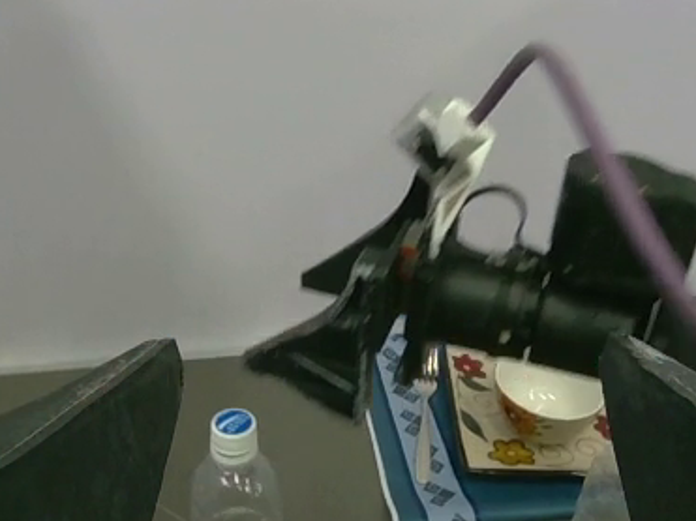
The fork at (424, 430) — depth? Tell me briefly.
Somewhere near 0.790 meters.

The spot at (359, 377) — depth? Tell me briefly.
Somewhere near 0.390 meters.

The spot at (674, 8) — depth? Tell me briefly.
Somewhere near 0.819 meters.

